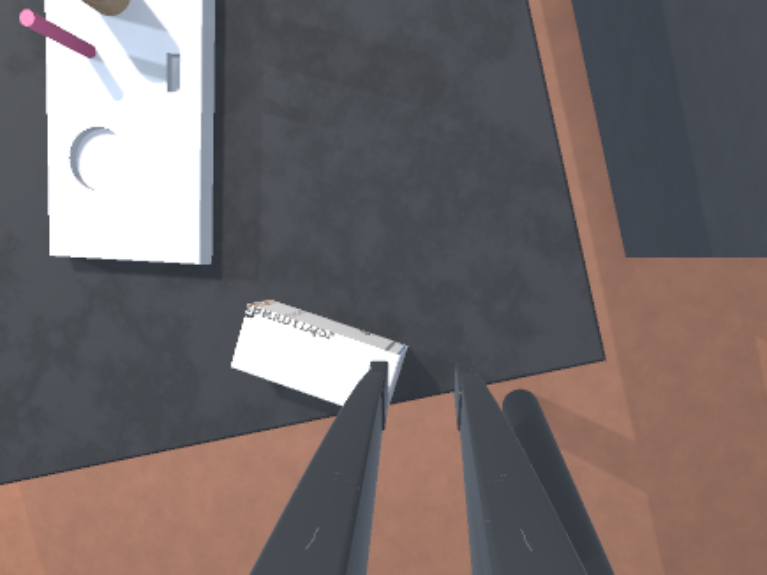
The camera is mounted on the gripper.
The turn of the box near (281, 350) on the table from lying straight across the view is 17°.
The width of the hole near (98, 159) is 1.4 inches.
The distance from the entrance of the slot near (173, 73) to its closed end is 0.2 inches.
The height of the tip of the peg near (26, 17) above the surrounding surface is 1.5 inches.
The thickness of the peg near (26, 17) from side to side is 0.3 inches.
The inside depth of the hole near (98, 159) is 0.2 inches.
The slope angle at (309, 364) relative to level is 0°.
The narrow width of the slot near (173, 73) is 0.3 inches.
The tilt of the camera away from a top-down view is 12°.
